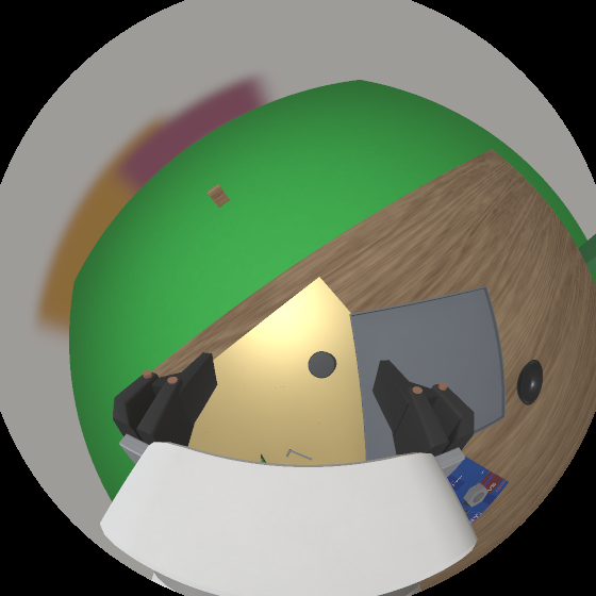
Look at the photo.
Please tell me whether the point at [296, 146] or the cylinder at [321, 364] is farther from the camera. the point at [296, 146]
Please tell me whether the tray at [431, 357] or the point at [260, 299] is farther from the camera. the point at [260, 299]
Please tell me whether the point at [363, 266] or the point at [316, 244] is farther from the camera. the point at [316, 244]
